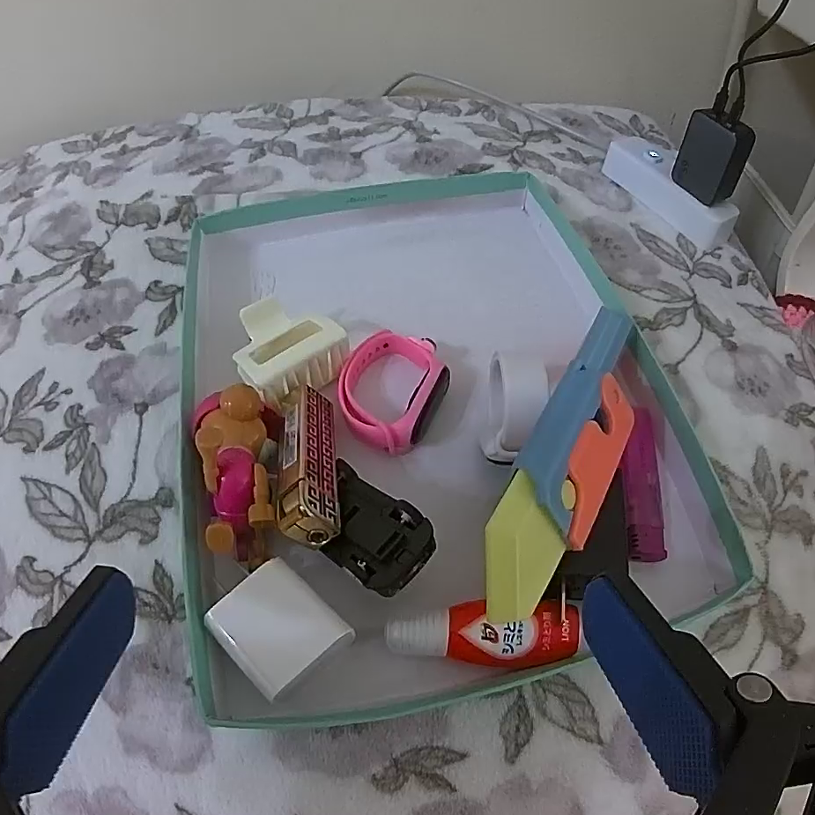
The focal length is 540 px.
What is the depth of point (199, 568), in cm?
21.3
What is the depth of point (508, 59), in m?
0.459
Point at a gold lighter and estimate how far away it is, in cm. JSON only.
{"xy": [307, 505], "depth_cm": 19.6}
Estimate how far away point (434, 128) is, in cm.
43.4
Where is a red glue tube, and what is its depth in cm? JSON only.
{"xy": [459, 632], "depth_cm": 19.0}
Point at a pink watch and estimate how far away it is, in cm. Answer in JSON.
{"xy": [396, 437], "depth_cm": 24.3}
